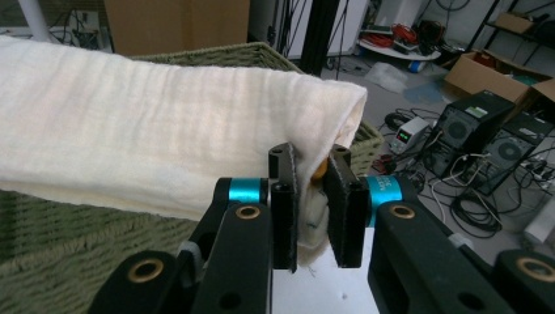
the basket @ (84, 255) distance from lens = 17.6 centimeters
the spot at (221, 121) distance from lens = 13.7 centimeters
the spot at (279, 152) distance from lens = 10.2 centimeters
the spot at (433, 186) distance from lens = 141.7 centimeters
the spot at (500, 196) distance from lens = 143.5 centimeters
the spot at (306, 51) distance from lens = 126.1 centimeters
